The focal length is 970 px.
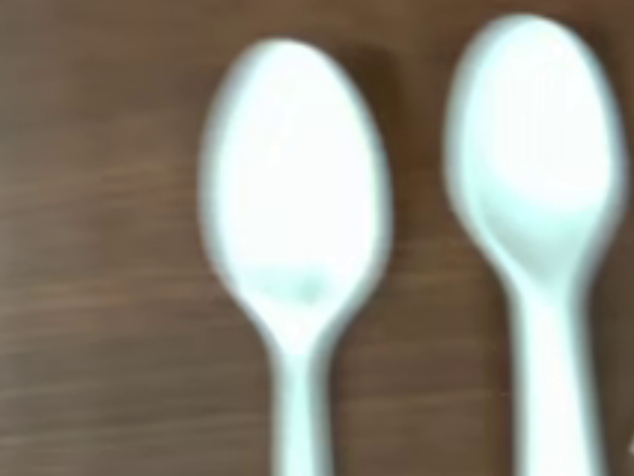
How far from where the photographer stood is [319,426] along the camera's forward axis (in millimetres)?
224

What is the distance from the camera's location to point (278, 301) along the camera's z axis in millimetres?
220

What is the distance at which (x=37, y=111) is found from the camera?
226mm

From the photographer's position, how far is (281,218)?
21.8 cm

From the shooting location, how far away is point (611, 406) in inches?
8.47

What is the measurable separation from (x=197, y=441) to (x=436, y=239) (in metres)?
0.074

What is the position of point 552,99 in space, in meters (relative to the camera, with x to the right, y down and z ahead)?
(0.049, -0.029, 0.204)

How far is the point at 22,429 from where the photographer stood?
234mm

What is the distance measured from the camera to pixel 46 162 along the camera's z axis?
0.744 feet

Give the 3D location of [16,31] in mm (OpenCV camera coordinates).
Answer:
(-71, -49, 225)

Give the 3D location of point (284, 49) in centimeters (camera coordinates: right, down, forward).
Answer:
(-0.7, -4.2, 21.4)

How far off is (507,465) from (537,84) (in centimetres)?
8.5

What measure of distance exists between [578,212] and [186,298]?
90 mm

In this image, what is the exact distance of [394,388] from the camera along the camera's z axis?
8.70 inches

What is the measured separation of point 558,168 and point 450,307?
0.128 feet

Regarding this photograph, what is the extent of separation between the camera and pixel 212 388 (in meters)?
0.227
